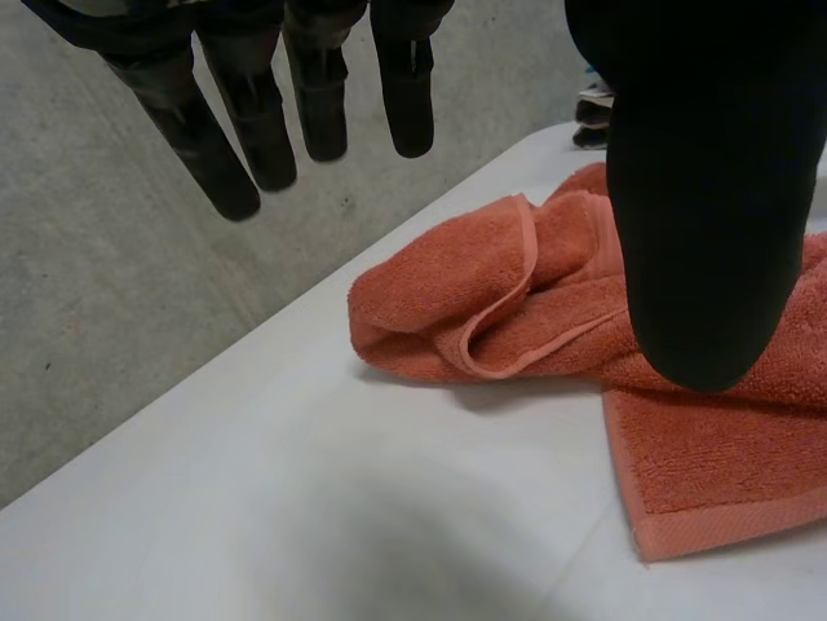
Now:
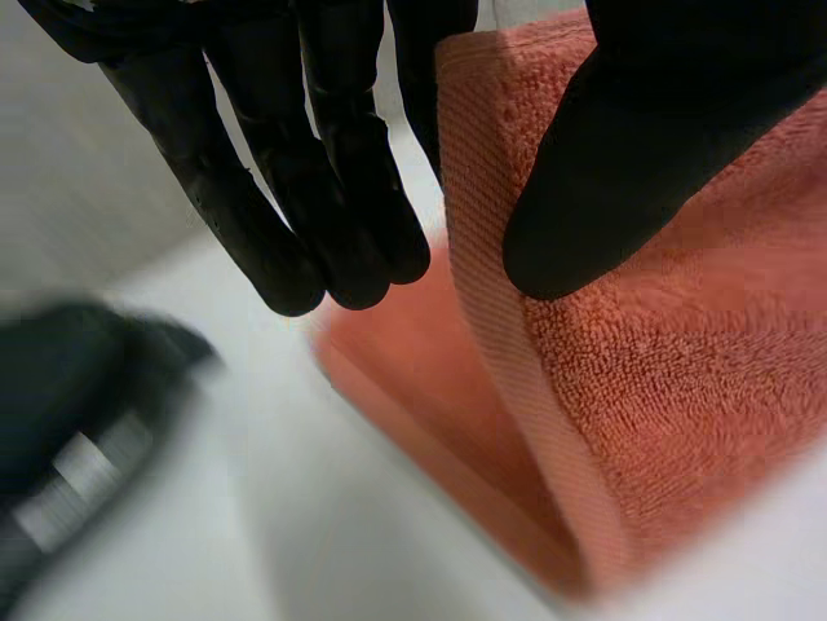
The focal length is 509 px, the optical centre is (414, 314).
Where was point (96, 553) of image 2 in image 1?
out of view
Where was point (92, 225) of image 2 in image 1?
out of view
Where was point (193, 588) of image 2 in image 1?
out of view
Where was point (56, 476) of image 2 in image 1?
out of view
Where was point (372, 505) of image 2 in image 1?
out of view
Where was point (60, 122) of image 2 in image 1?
out of view
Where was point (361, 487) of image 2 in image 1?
out of view
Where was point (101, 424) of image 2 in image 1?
out of view
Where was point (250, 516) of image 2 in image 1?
out of view
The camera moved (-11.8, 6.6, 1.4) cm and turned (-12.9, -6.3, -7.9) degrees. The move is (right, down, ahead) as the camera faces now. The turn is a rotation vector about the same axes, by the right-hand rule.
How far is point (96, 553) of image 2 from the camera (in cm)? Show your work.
In image 1: out of view, so can't triangulate
Depth by eye ≈ 24.9 cm
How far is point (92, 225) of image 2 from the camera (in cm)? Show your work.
In image 1: out of view, so can't triangulate
Depth by eye ≈ 52.6 cm
